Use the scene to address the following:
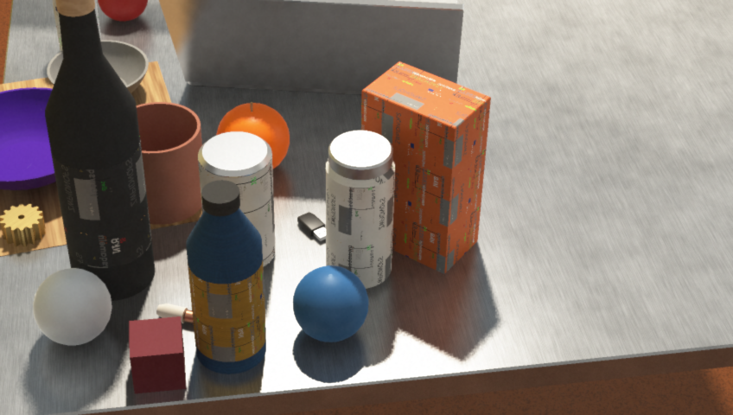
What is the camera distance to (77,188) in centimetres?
110.0

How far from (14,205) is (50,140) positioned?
0.217 meters

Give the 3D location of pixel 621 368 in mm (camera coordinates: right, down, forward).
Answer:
(225, 142, 1144)

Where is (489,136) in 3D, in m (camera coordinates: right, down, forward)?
(0.132, -0.076, 1.387)

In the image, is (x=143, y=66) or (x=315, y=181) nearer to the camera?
(x=315, y=181)

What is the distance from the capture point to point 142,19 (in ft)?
5.125

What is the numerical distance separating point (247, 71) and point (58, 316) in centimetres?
42.1

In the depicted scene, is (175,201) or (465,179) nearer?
(465,179)

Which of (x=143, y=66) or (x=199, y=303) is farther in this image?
(x=143, y=66)

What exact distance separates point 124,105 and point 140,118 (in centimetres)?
20.1

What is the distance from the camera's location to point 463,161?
1150 mm

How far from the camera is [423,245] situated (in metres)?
1.209

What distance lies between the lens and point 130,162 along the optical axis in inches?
43.35

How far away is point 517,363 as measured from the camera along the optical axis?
112.6cm

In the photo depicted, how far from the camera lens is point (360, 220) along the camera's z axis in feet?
3.728

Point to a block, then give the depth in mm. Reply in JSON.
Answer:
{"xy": [157, 354], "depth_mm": 1067}

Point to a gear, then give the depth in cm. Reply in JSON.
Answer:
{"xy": [22, 225], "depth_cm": 122.7}

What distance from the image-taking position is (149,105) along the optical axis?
4.170 feet

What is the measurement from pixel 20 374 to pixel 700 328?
59.9 cm
